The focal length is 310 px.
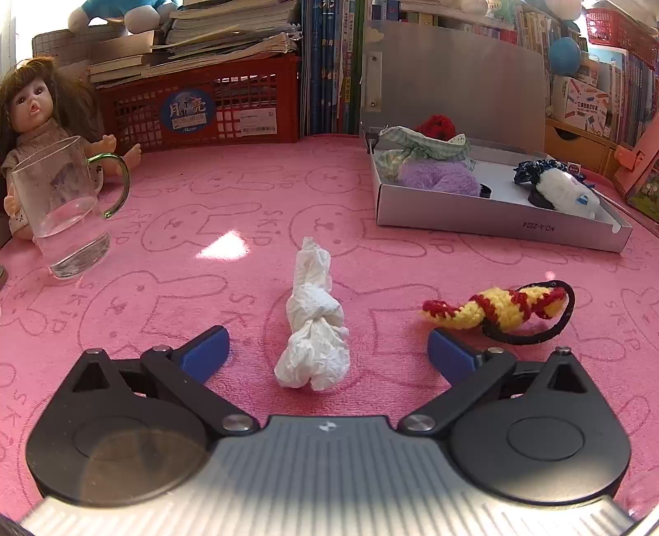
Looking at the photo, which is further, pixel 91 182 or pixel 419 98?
pixel 419 98

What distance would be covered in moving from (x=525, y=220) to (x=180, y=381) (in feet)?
0.89

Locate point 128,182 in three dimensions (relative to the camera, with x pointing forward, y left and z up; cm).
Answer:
(22.6, 17.8, 6.8)

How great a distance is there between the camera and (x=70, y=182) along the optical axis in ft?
0.56

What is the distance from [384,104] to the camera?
41.7cm

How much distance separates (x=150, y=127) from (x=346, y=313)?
500 millimetres

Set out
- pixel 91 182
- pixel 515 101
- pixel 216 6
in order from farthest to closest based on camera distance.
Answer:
pixel 515 101 > pixel 216 6 > pixel 91 182

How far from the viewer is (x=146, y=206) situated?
284 mm

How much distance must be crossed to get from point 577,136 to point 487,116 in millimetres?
228

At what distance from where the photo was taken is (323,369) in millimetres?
119

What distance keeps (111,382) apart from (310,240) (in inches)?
5.50

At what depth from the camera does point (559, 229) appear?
0.743 feet

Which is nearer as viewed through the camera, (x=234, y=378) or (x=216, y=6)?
(x=234, y=378)

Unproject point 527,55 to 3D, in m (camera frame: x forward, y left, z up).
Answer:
(0.351, -0.333, 0.344)

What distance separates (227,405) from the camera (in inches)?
2.66

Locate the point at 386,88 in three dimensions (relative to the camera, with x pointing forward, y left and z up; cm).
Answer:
(40.9, -8.6, 25.7)

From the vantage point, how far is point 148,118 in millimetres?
435

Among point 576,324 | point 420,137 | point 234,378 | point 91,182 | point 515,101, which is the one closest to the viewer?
point 234,378

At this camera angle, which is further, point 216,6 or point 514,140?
point 514,140

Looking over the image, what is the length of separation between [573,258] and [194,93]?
1.822ft

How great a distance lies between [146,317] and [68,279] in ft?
0.36

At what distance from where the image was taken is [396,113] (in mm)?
420

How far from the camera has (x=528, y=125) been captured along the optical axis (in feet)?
1.30
